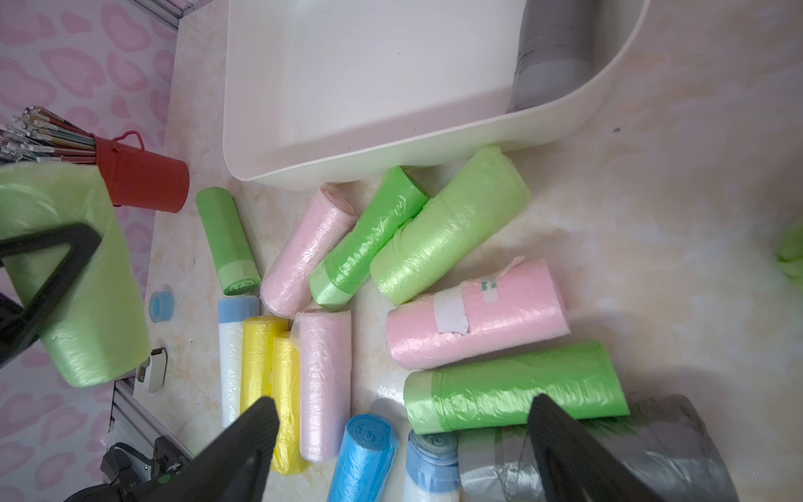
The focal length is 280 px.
In a horizontally flipped copy of this photo, which side would the pale pink roll near (x=506, y=309) be on compared with the blue roll near (x=369, y=445), left or right?
1) left
2) right
1) left
Tap the pink taped roll near (x=322, y=330) on its right side, camera view. Does the pink taped roll near (x=322, y=330) end up farther or closer, relative to the green roll near (x=486, y=194)?
1) closer
2) farther
2) farther
Spin the picture a full turn in its own plane. Which side of the green roll near (x=486, y=194) is the pink taped roll near (x=322, y=330) on then, right or left?
1) left
2) right
1) left
Should I advise someone starting from the blue roll near (x=369, y=445) to search to the right in the image for the pale pink roll near (x=506, y=309)?
1) no
2) yes
2) yes
Which is safer from a crop that removes the bottom part of the photo, the green roll near (x=486, y=194) or the blue roll near (x=369, y=445)?
1) the blue roll
2) the green roll
2) the green roll
